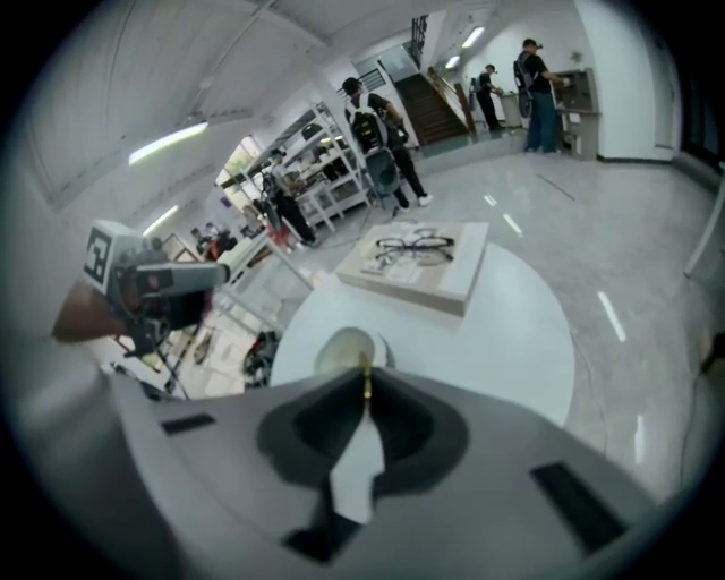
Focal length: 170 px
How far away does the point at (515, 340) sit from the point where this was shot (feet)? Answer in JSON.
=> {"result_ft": 0.5}
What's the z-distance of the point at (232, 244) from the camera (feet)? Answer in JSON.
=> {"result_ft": 8.1}
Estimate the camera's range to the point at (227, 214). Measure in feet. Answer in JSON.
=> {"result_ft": 15.6}
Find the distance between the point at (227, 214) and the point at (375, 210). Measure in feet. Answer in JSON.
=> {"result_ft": 18.8}
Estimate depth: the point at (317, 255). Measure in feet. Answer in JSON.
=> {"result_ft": 8.3}
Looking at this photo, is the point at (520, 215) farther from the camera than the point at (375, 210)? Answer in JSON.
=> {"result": false}
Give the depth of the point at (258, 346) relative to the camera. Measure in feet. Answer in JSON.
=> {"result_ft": 4.6}
